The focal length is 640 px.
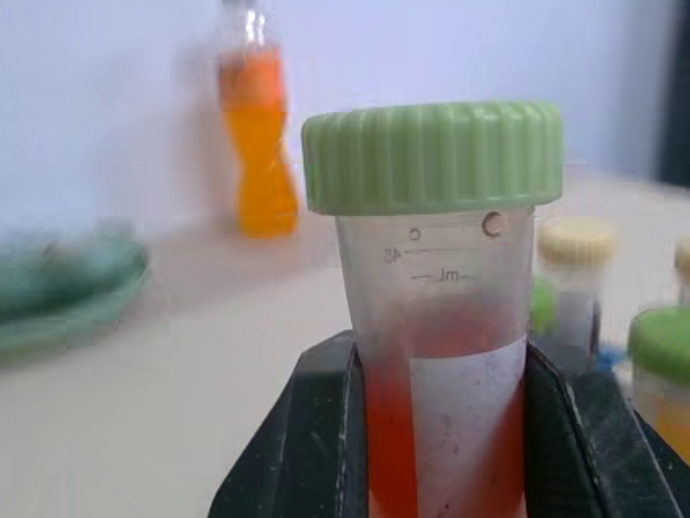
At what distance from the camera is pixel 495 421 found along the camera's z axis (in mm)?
82

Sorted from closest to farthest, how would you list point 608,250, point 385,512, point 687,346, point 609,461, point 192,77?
point 609,461 < point 385,512 < point 687,346 < point 608,250 < point 192,77

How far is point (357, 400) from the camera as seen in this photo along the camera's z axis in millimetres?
82

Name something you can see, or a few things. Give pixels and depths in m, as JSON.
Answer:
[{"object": "green screw cap", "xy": [434, 159], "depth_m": 0.073}]

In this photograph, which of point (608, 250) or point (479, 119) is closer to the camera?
point (479, 119)

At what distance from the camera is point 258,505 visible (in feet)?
0.207

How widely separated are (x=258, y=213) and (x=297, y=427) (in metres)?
0.600

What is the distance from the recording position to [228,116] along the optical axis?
0.628m

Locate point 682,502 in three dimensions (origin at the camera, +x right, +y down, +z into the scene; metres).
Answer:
(0.033, 0.024, 0.059)

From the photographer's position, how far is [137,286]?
539 mm

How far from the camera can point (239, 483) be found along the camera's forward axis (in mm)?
66

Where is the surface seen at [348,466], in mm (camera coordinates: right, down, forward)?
(0, 22, 67)

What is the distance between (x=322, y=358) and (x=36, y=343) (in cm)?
44.5

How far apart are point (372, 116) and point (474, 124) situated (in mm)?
12

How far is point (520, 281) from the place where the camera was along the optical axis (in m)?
0.082

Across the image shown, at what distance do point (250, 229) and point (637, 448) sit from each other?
620 mm

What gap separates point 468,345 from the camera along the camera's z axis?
0.260 ft

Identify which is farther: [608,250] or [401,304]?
[608,250]
